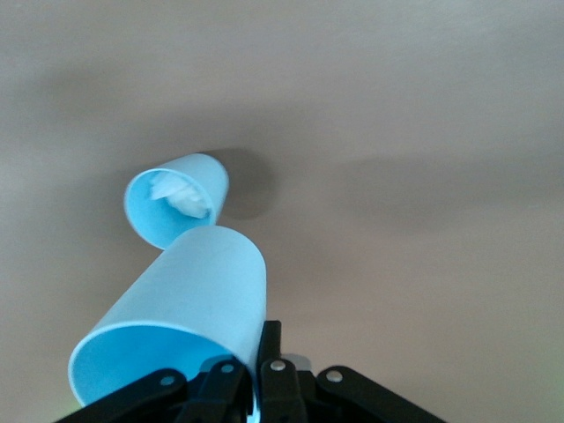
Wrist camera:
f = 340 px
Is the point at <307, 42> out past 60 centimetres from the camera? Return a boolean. false
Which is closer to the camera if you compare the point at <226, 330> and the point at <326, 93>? the point at <226, 330>
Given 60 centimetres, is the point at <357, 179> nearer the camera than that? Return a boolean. true
